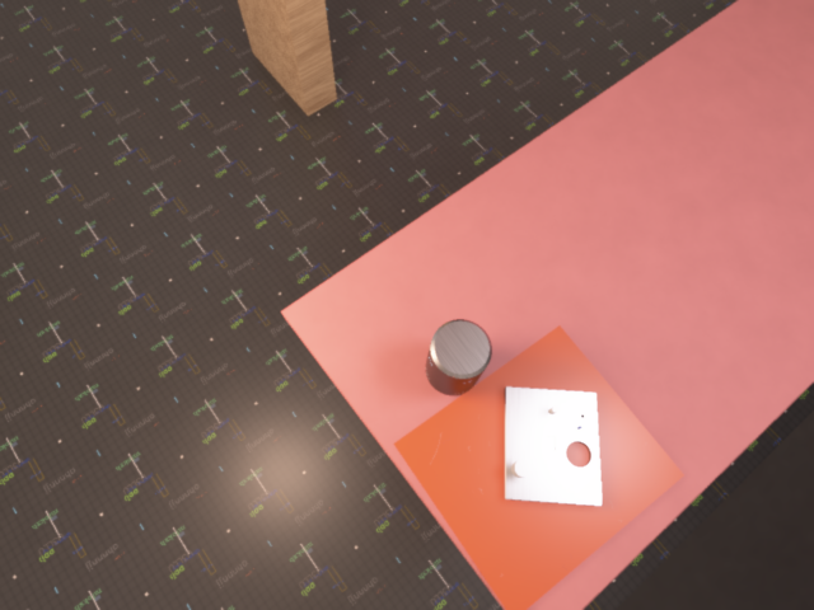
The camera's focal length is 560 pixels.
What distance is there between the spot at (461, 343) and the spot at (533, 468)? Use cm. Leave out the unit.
19.6

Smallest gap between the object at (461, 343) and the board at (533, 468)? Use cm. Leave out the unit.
3.8

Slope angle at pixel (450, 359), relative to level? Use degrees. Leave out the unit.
0

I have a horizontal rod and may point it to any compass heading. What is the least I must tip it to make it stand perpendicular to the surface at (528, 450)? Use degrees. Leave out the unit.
90

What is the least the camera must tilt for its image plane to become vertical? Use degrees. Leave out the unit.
69

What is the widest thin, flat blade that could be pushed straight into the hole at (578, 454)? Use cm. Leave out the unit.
3.4

